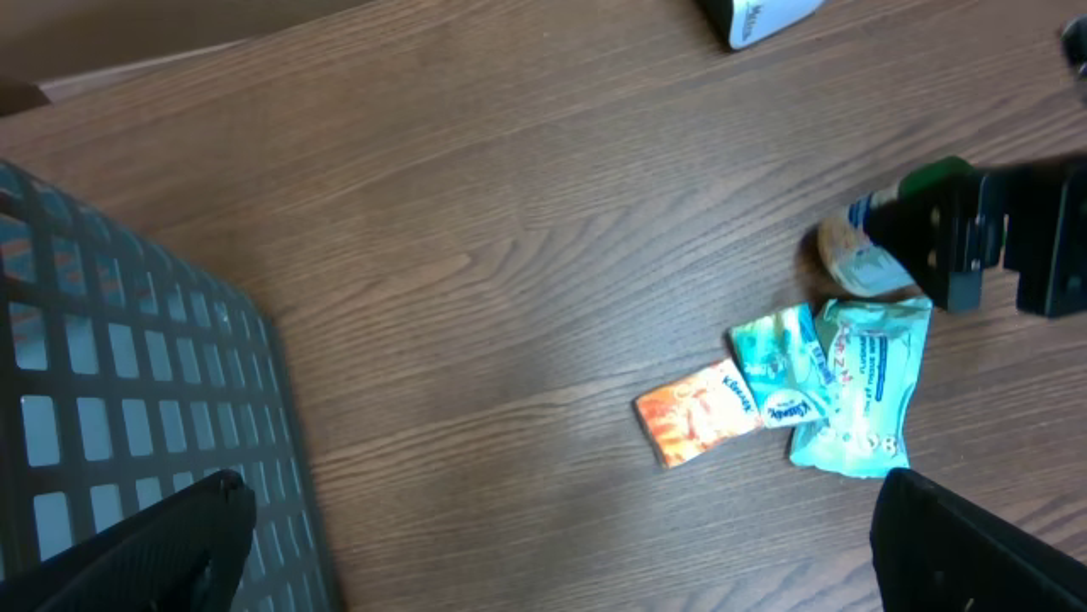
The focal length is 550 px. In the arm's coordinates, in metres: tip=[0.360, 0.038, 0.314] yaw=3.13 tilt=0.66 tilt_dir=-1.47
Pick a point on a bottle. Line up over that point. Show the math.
Bottle: pixel (867, 269)
Where the gripper would land: (580, 438)
Offset right in the image ≈ 0.189 m
Offset up in the image ≈ 0.112 m
Image right, in the arm's axes = (cos(yaw), sin(yaw)) = (cos(3.13), sin(3.13)) = (-1.000, 0.012)
Image up, in the arm's axes = (-sin(yaw), cos(yaw)) = (-0.012, -1.000)
Move = offset right * image right + offset up * image up = 0.189 * (-1.000, 0.012) + 0.112 * (-0.012, -1.000) = (-0.190, -0.110) m
New position = tip + move = (0.360, 0.038) + (-0.190, -0.110) = (0.170, -0.072) m
Distance to move = sqrt((-0.190)^2 + (-0.110)^2) = 0.220 m
Lined up before the move (within 0.02 m)? 0.220 >= 0.02, so no
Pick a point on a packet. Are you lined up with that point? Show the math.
Packet: pixel (851, 444)
Where the gripper would land: (580, 438)
Offset right in the image ≈ 0.182 m
Offset up in the image ≈ -0.001 m
Image right, in the arm's axes = (cos(yaw), sin(yaw)) = (cos(3.13), sin(3.13)) = (-1.000, 0.012)
Image up, in the arm's axes = (-sin(yaw), cos(yaw)) = (-0.012, -1.000)
Move = offset right * image right + offset up * image up = 0.182 * (-1.000, 0.012) + (-0.001) * (-0.012, -1.000) = (-0.182, 0.003) m
New position = tip + move = (0.360, 0.038) + (-0.182, 0.003) = (0.178, 0.041) m
Distance to move = sqrt((-0.182)^2 + 0.003^2) = 0.182 m
Lined up (within 0.02 m)? 0.182 >= 0.02, so no
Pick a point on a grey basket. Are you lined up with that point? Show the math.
Grey basket: pixel (145, 390)
Where the gripper would land: (580, 438)
Offset right in the image ≈ -0.199 m
Offset up in the image ≈ 0.025 m
Image right, in the arm's axes = (cos(yaw), sin(yaw)) = (cos(3.13), sin(3.13)) = (-1.000, 0.012)
Image up, in the arm's axes = (-sin(yaw), cos(yaw)) = (-0.012, -1.000)
Move = offset right * image right + offset up * image up = -0.199 * (-1.000, 0.012) + 0.025 * (-0.012, -1.000) = (0.199, -0.027) m
New position = tip + move = (0.360, 0.038) + (0.199, -0.027) = (0.559, 0.011) m
Distance to move = sqrt(0.199^2 + (-0.027)^2) = 0.201 m
Lined up (within 0.02 m)? 0.201 >= 0.02, so no
